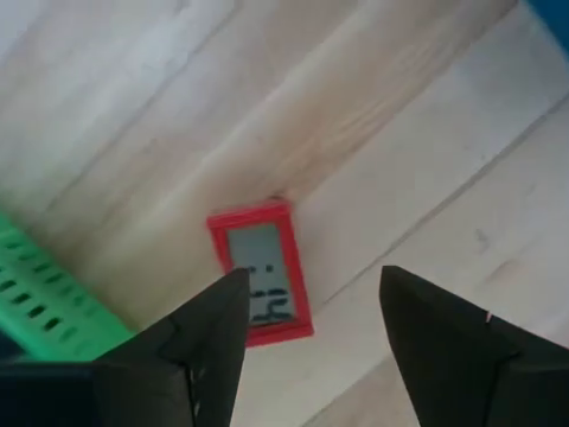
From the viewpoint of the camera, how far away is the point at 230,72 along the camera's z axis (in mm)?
168

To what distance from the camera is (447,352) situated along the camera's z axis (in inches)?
2.80

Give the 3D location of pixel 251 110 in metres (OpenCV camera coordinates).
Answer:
(-0.014, -0.046, 0.171)

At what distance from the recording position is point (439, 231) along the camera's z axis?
0.604 ft

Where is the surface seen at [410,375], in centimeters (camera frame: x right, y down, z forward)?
(2.9, 3.7, 8.7)

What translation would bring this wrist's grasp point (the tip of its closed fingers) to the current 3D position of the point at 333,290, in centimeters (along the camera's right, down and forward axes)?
(1.4, 1.8, 7.9)

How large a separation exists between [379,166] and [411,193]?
2.0cm

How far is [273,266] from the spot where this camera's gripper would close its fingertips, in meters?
0.064

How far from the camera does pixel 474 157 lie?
0.582 feet

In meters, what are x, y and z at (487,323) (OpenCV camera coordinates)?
(0.038, 0.020, 0.070)

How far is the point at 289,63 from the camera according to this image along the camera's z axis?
168mm

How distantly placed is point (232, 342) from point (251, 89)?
0.392 feet

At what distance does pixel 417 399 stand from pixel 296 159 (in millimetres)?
116

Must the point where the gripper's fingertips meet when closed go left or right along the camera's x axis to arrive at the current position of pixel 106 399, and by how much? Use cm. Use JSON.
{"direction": "left", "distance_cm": 2.7}

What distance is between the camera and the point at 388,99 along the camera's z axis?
171 millimetres

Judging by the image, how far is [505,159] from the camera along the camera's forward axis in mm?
178

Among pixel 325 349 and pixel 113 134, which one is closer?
pixel 113 134

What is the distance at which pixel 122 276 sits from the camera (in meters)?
0.185

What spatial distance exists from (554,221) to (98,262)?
0.725ft

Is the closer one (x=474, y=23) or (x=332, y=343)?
(x=474, y=23)

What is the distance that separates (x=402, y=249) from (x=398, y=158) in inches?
1.73

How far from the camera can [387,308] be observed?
3.93 inches

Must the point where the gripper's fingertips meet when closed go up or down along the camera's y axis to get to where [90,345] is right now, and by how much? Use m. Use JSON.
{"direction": "down", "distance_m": 0.032}

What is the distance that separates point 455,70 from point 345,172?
6.6 cm

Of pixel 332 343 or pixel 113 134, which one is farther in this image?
pixel 332 343
